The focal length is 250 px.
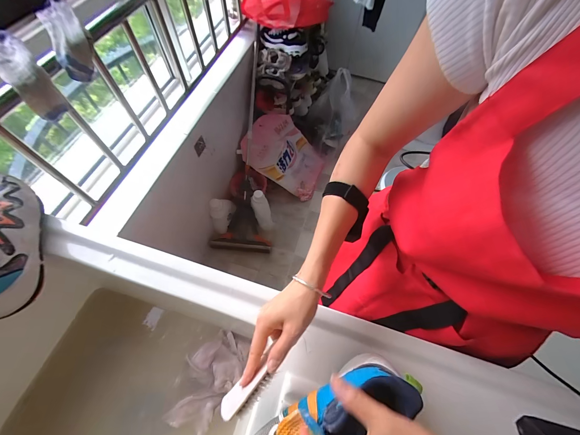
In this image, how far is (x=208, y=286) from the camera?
415 millimetres

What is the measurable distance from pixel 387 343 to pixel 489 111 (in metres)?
0.34

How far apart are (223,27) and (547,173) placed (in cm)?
121.2

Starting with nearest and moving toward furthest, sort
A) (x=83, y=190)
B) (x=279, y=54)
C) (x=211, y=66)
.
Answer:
(x=83, y=190) → (x=211, y=66) → (x=279, y=54)

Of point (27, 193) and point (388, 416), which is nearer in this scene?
point (388, 416)

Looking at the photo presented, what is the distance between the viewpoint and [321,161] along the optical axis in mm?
1675

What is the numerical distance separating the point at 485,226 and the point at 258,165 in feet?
4.56

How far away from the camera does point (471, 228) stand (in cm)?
19.5

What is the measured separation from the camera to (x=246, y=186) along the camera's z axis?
1424 millimetres

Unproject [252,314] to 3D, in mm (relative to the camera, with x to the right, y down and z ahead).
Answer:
(-59, 155, 397)

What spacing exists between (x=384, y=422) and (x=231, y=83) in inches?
52.01

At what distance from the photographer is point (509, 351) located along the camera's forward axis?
0.37m

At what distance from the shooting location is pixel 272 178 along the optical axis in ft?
5.06

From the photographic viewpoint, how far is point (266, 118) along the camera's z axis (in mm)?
1362

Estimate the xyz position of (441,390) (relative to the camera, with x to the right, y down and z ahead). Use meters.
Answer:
(0.221, 0.253, 0.364)

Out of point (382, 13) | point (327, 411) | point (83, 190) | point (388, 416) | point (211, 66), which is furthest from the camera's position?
point (382, 13)

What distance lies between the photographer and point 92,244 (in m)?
0.44

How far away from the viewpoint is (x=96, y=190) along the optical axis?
0.70 m

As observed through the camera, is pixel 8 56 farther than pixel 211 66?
No

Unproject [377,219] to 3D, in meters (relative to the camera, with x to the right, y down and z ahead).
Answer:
(0.155, 0.004, 0.442)

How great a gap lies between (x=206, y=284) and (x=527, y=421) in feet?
1.39

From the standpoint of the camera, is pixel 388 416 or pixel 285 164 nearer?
pixel 388 416

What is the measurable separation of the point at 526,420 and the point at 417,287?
0.542 feet
